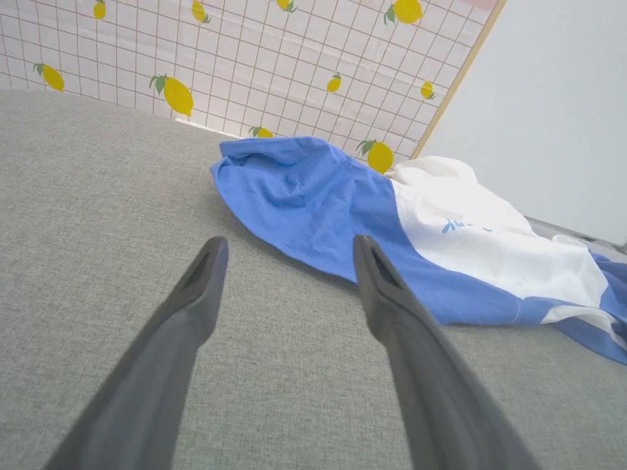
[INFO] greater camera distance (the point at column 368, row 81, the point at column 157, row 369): point at column 368, row 81
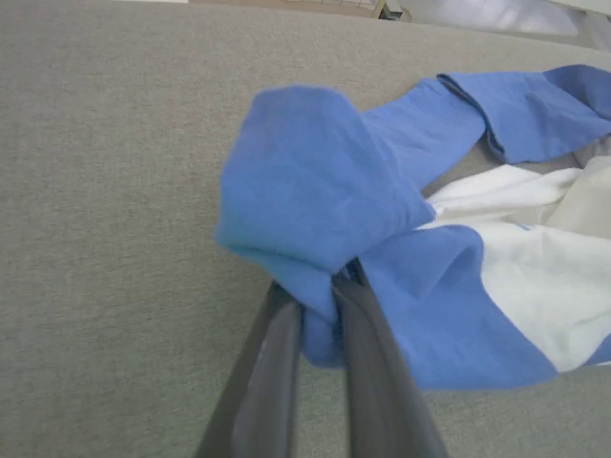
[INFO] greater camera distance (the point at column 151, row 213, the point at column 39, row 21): point at column 39, row 21
